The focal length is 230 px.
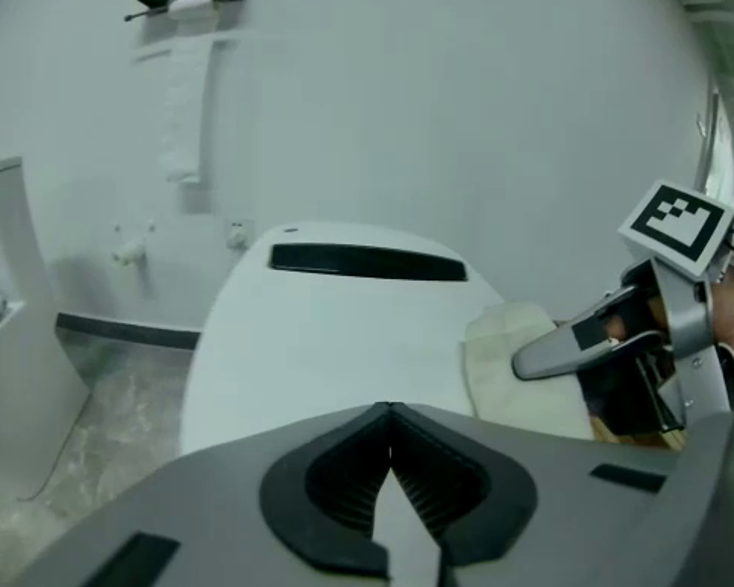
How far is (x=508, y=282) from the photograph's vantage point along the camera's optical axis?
731 mm

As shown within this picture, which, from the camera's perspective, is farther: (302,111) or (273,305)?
(302,111)

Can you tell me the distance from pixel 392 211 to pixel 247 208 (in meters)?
0.367

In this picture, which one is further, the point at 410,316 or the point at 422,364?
the point at 410,316

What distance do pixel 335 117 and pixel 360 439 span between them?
0.589m

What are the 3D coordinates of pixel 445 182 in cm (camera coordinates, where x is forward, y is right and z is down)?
(54.4, 20.1, -29.3)

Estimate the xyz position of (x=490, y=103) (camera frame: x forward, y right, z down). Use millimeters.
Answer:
(440, 309, -495)

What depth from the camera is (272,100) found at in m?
0.409

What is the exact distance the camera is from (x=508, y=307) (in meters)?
0.180

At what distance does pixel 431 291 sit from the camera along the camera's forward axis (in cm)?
30.0

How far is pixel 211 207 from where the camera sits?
20.11 inches

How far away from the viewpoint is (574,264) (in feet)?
2.385

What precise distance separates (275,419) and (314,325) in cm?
9.7

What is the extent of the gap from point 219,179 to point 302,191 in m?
0.213

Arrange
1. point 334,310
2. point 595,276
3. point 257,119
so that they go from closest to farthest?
point 334,310
point 257,119
point 595,276

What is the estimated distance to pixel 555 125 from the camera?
461mm

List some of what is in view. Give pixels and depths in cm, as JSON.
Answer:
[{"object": "cloth", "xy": [504, 357], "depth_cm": 15.8}]

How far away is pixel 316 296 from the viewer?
258mm
